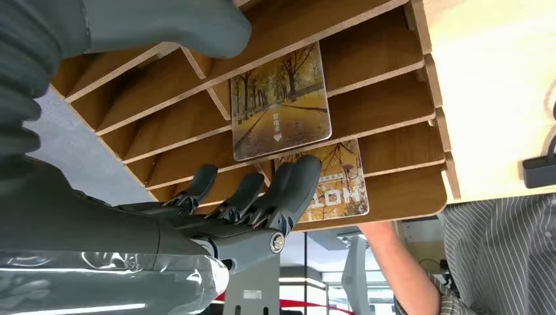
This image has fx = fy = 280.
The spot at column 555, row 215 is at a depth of 47 centimeters.
